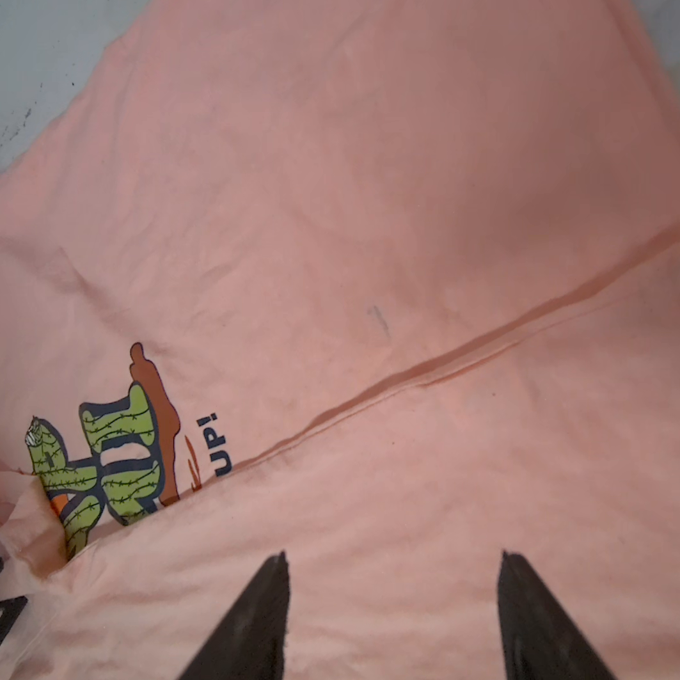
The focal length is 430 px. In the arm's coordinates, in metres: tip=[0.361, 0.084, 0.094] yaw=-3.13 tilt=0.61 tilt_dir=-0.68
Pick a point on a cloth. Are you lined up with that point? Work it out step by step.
Cloth: pixel (361, 297)
Where the gripper would land if lowered vertically: (490, 451)
Gap right in the image: about -0.057 m
Gap up in the image: about 0.055 m
Image right, in the arm's axes = (cos(yaw), sin(yaw)) = (cos(-3.13), sin(-3.13)) = (-1.000, -0.012)
Image up, in the arm's axes = (-sin(yaw), cos(yaw)) = (0.012, -1.000)
Move = gap right * image right + gap up * image up = -0.057 * (-1.000, -0.012) + 0.055 * (0.012, -1.000) = (0.058, -0.054) m
Target = tip + move = (0.361, 0.084) + (0.058, -0.054) = (0.419, 0.030) m
Distance to move = sqrt(0.058^2 + (-0.054)^2) = 0.079 m
Lined up (within 0.02 m)? 0.079 >= 0.02, so no
